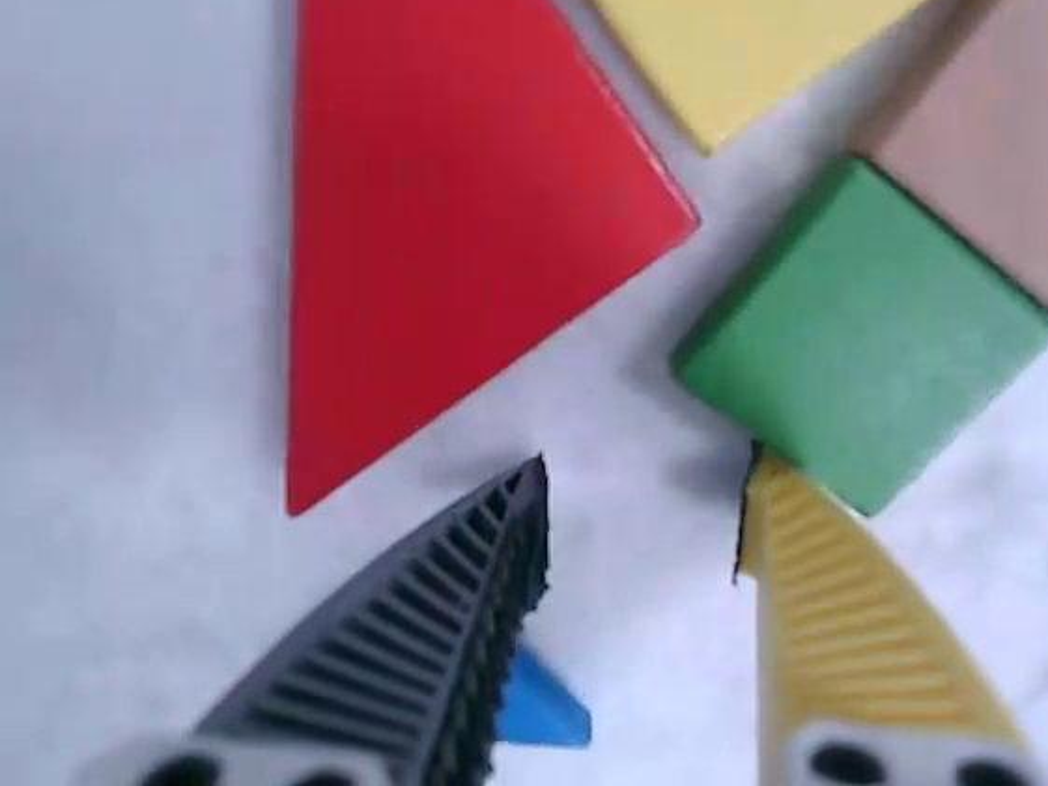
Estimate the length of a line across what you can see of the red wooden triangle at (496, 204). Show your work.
Physical size ≈ 4.8 cm
Edge pixels: (294, 200), (692, 208)
Apparent size = √((692 - 294)² + (208 - 200)²) = 398 px
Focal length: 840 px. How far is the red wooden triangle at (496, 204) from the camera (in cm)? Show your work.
Distance from the camera = focal length · physical size / apparent size = 840 · 4.8 / 398 = 10.1 cm
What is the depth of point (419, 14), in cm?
9.4
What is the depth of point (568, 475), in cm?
12.4
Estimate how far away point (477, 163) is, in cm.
10.0
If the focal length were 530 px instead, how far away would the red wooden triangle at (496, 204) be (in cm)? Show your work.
Distance from the camera = focal length · physical size / apparent size = 530 · 4.8 / 398 = 6.4 cm
